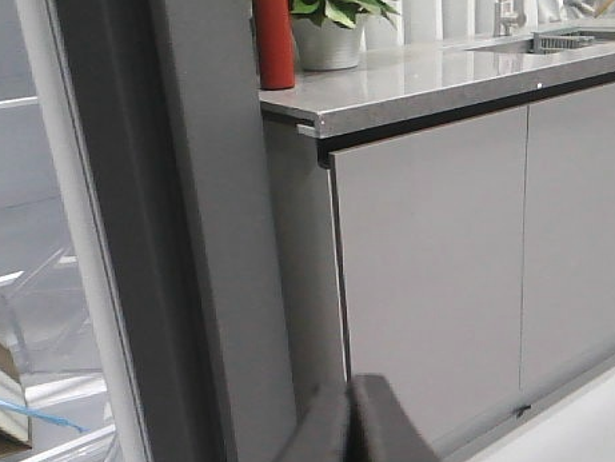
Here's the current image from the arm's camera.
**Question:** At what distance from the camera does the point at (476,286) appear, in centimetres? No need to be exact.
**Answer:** 138 centimetres

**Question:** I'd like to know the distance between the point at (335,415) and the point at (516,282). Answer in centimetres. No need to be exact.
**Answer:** 145 centimetres

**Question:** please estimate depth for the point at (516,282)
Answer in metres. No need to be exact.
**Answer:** 1.46 metres

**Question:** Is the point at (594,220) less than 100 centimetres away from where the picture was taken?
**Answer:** no

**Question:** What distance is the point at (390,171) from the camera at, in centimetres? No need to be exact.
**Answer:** 117 centimetres

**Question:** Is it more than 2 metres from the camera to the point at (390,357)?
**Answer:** no

